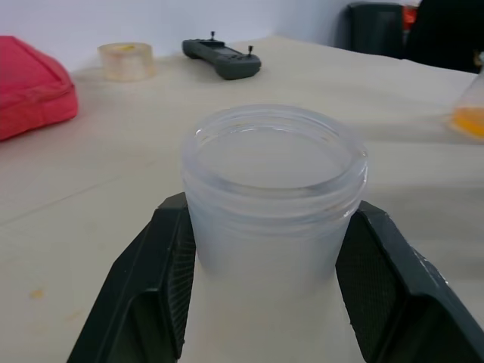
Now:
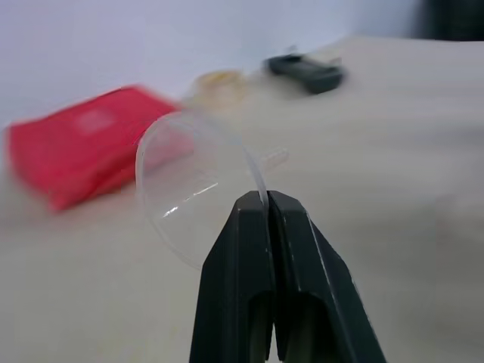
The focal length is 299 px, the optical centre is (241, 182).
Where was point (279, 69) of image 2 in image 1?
[195, 52]
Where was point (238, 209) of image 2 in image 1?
on the gripper
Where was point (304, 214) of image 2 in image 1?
on the gripper
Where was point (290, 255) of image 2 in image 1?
on the gripper
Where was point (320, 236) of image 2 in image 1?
on the gripper
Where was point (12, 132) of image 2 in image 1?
out of view
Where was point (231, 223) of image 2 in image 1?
on the gripper
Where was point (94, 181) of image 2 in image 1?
out of view
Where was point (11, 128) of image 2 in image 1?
out of view
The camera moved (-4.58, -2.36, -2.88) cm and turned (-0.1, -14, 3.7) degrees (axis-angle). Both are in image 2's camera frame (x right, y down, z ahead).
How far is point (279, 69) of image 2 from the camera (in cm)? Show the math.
Same point in image 1: (195, 52)
Lens distortion: small
With the camera's turn undone = (195, 52) rotated by (0.1, 14, -3.7) degrees = (260, 54)
Parallax in x = 260 - 279 = -19 px
Pixels from centre = 260 - 241 = 19 px
Depth = (focal length * move right - pixels from centre * move ahead) / parallax = (299 * (-4.58) - 19 * (-2.88)) / (-19) = (-1369.42 - (-54.72)) / (-19) = -1314.7 / (-19) = 69.2 cm
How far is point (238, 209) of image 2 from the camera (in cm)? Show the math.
Same point in image 1: it moves with the camera, so can't triangulate
Estimated depth: about 7.5 cm
